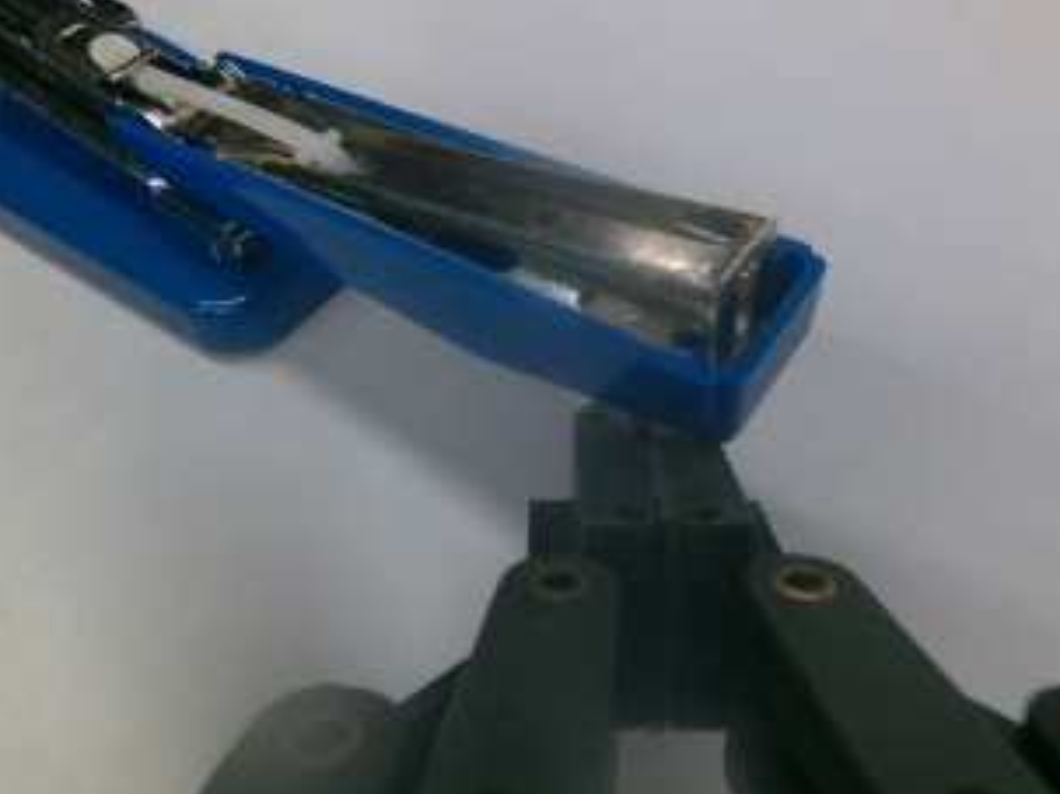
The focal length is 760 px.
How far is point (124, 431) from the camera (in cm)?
12.6
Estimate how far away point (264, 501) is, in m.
0.119
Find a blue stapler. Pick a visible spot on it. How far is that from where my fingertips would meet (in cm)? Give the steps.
Where the fingertips would meet: at (625, 456), depth ≈ 11.2 cm
Blue stapler: at (225, 187), depth ≈ 11.6 cm
Ahead = object depth − fingertip depth = 11.6 − 11.2 = 0.4 cm
Right of the fingertips ≈ -6.1 cm
Down from the fingertips ≈ -4.1 cm
Distance = √(ahead² + right² + down²) = √(0.4² + (-6.1)² + (-4.1)²) = 7.4 cm
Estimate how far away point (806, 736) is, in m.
0.056
